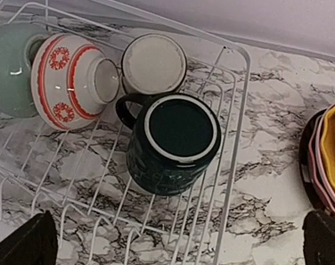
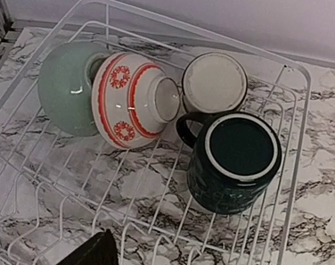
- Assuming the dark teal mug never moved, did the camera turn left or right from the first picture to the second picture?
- Left
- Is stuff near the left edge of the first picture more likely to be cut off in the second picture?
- No
